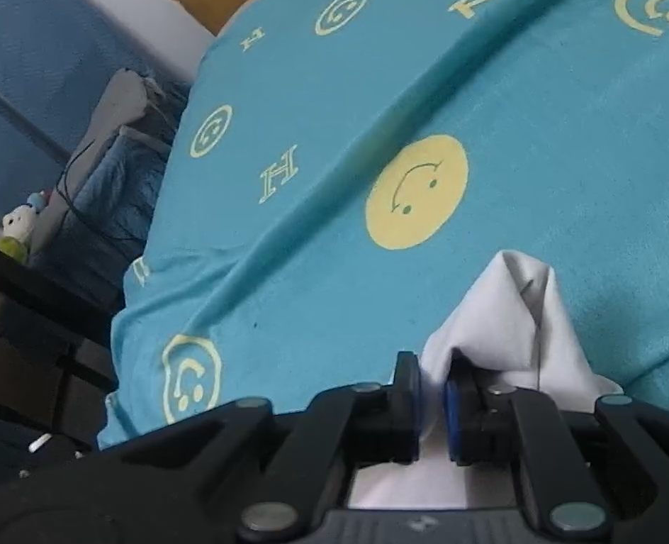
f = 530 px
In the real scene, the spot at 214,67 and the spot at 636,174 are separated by 676 millimeters, point to point.
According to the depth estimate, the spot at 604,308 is 174 millimeters from the camera.
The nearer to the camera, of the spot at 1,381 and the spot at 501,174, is the spot at 501,174.
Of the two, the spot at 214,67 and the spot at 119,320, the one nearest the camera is the spot at 119,320.
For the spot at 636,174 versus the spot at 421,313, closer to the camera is the spot at 636,174.
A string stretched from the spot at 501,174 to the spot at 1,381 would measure 1762 millimeters.
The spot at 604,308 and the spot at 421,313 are 86 millimeters apart.
